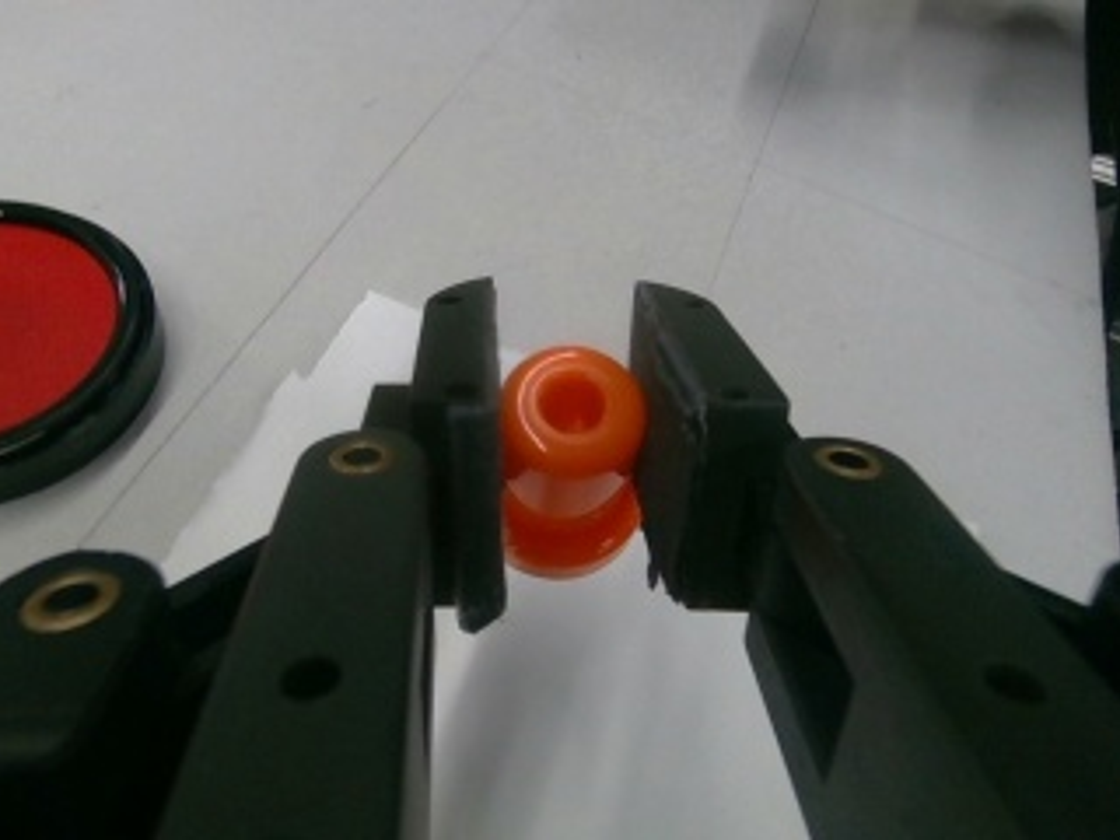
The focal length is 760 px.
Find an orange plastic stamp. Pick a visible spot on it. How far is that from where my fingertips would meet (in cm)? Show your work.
Where the fingertips would meet: pixel (544, 387), depth ≈ 10.8 cm
Orange plastic stamp: pixel (568, 397), depth ≈ 9.9 cm
Forward = object depth − fingertip depth = 9.9 − 10.8 = -0.9 cm
Right of the fingertips ≈ 0.3 cm
Down from the fingertips ≈ 0.2 cm
Straight-line distance = √(forward² + right² + down²) = √((-0.9)² + 0.3² + 0.2²) = 1.0 cm
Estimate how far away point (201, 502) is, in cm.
14.6
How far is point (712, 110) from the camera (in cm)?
24.3
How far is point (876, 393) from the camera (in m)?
0.188
